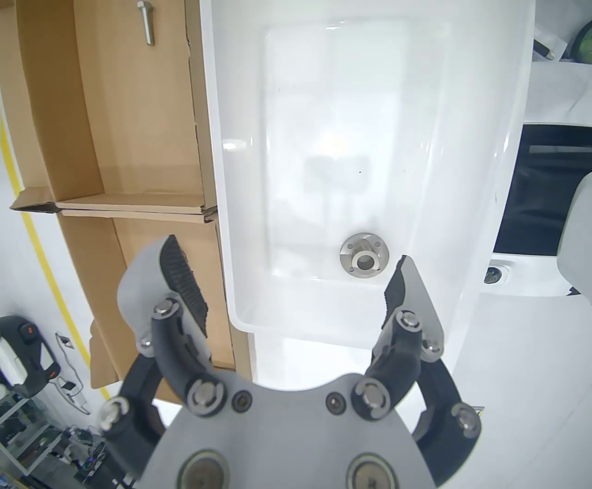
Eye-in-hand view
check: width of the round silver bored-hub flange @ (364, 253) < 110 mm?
Yes.
